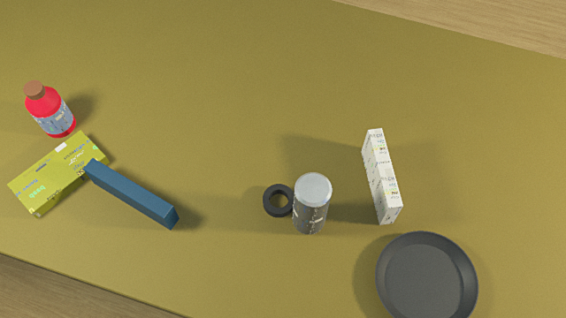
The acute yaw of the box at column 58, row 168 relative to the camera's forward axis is 44°.
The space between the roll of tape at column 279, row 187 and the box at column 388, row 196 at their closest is 13.0 cm.
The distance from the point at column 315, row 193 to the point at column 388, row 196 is 12.8 cm.
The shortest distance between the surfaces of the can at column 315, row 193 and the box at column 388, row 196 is 8.6 cm.
